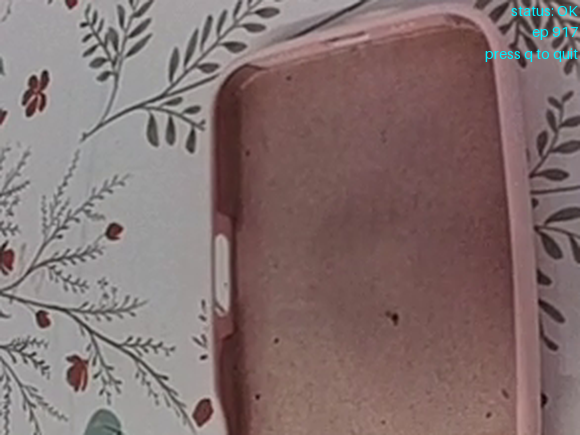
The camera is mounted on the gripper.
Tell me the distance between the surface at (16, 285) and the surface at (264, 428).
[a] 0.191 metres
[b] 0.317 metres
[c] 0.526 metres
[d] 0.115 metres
[d]
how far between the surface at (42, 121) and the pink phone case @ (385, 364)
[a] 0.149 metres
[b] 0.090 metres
[a]
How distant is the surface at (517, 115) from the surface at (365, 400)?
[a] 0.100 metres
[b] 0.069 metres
[b]
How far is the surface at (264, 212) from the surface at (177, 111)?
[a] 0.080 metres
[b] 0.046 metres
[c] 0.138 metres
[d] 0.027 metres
[b]
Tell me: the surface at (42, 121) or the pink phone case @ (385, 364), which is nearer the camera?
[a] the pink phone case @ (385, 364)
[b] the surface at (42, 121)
[a]
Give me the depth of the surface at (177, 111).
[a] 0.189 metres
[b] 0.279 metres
[a]
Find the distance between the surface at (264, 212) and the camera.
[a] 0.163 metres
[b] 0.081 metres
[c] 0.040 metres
[a]
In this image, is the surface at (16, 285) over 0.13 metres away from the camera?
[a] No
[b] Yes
[b]
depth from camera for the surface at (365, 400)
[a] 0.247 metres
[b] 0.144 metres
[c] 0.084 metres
[b]
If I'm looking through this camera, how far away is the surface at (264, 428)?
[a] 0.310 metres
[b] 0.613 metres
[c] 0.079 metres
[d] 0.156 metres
[d]
